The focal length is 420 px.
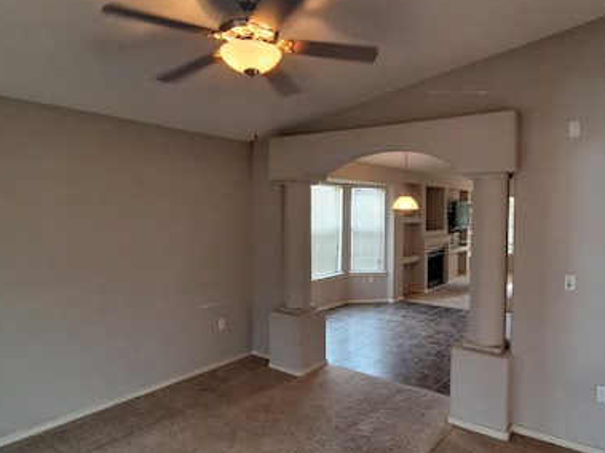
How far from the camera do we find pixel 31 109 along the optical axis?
3.25 m

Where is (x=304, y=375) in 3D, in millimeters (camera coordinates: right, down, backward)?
(41, 1463, -4194)

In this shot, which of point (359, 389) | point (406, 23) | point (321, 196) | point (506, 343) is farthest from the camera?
point (321, 196)

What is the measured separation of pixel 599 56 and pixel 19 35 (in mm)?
3401

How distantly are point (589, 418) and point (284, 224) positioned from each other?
306 cm

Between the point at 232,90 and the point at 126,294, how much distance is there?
1.92 meters

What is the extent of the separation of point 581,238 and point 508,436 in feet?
4.99

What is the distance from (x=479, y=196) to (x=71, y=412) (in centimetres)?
353

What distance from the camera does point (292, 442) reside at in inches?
120

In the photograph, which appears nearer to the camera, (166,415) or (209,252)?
(166,415)

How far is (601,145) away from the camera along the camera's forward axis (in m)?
2.53

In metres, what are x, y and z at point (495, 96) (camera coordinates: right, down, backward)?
(1.44, -0.97, -2.97)

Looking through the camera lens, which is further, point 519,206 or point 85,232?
point 85,232

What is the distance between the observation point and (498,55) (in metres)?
2.96

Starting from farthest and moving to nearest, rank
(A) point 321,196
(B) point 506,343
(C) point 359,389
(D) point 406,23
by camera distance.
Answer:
(A) point 321,196 > (C) point 359,389 > (B) point 506,343 > (D) point 406,23

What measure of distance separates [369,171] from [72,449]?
5.20 meters

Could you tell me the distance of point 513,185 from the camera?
3.01 meters

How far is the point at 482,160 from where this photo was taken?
2.90 meters

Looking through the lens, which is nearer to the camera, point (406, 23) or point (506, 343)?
point (406, 23)

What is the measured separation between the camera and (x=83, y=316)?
11.8 feet

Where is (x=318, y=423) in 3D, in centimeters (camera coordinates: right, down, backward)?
(14, 152, -328)

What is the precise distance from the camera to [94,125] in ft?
11.6

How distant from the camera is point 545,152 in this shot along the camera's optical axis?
9.04 feet
